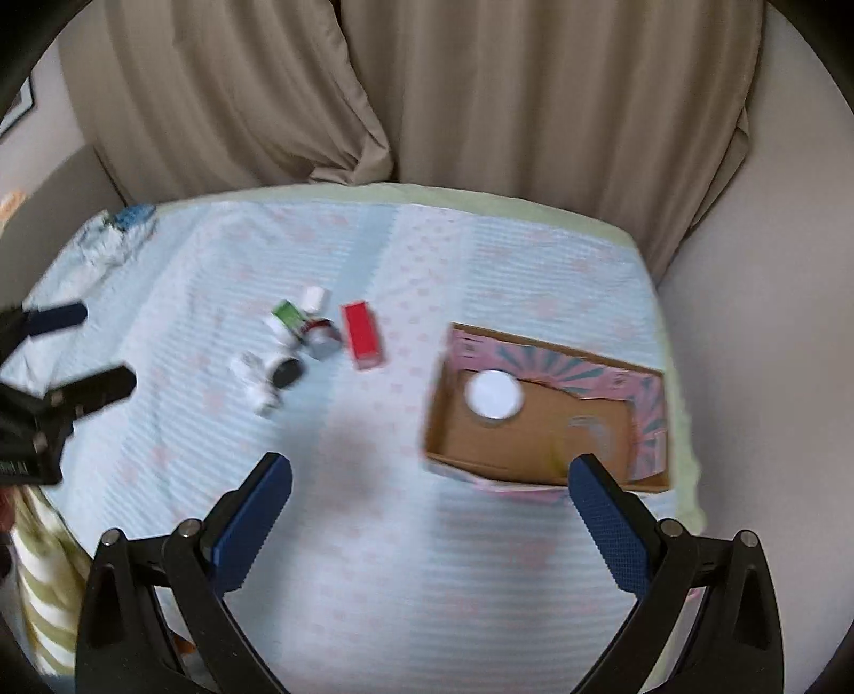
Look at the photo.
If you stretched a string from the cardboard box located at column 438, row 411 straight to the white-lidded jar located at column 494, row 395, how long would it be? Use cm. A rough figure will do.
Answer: ~8 cm
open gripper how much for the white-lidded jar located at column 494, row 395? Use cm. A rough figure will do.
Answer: roughly 8 cm
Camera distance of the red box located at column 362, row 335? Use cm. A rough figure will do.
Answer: The red box located at column 362, row 335 sits about 49 cm away.
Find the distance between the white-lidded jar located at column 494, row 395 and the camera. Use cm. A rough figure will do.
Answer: Maybe 42 cm.
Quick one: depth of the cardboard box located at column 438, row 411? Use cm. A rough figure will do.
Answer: Estimated at 39 cm.
